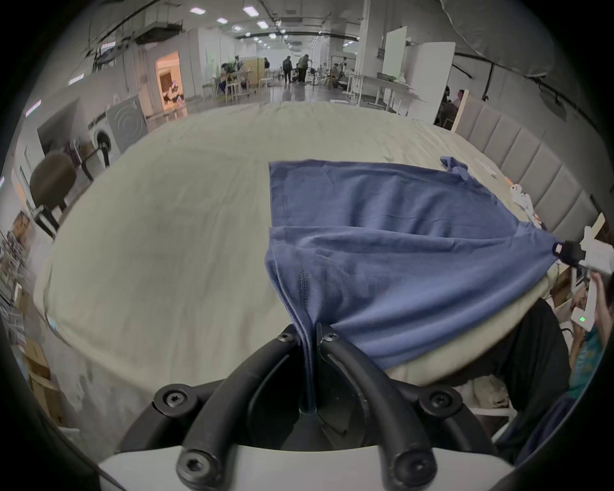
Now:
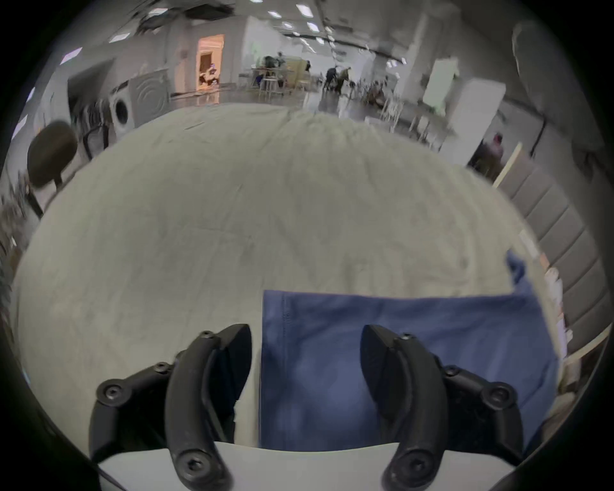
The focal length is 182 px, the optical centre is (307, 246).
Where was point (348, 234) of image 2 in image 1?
[312, 147]
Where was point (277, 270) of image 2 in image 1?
[280, 159]
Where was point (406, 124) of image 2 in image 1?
[371, 98]
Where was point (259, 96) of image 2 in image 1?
[226, 101]
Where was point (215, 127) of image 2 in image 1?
[216, 123]
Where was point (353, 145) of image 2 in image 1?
[313, 116]
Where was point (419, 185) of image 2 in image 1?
[360, 129]
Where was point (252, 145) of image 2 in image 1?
[249, 127]
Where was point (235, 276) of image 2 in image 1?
[262, 163]
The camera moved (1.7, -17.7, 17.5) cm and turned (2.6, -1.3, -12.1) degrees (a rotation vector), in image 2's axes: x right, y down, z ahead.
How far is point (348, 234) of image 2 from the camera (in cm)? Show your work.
In image 1: (312, 147)
Lens distortion: too large to triangulate
Depth by eye ≈ 19.2 cm
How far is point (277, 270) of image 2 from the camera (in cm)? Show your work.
In image 1: (280, 159)
Lens distortion: too large to triangulate
Depth by eye ≈ 15.3 cm
